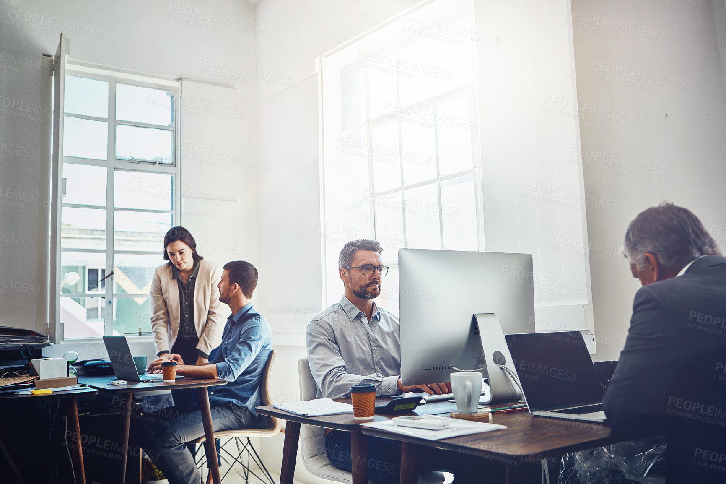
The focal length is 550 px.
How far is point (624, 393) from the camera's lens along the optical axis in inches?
52.5

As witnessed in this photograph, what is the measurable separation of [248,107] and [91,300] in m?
2.19

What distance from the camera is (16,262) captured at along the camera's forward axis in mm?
4102

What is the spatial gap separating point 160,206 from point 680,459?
436 centimetres

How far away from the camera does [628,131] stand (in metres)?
2.46

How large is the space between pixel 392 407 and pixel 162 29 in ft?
14.5

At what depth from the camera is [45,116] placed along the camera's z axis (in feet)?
14.0

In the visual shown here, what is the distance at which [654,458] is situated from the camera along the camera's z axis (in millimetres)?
1830

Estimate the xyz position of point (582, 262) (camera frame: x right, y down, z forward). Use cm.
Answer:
(98, 9, 246)

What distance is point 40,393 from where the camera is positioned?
261 centimetres

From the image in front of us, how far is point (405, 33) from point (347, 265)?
2007 millimetres

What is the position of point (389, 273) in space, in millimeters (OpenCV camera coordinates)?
(181, 219, 3826)

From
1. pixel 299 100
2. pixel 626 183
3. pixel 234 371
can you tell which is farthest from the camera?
pixel 299 100

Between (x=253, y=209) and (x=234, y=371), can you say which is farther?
(x=253, y=209)

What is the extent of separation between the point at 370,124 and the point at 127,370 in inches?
91.5

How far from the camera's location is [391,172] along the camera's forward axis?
12.8 ft

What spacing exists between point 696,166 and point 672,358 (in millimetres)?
1278

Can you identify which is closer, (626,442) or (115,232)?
(626,442)

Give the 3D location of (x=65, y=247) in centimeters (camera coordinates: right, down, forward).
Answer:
(-236, 4, 438)

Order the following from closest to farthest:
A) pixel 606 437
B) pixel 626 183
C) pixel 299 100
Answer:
pixel 606 437 → pixel 626 183 → pixel 299 100

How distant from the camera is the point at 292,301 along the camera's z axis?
4500mm

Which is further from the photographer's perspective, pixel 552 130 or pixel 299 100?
pixel 299 100

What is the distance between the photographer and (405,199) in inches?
149
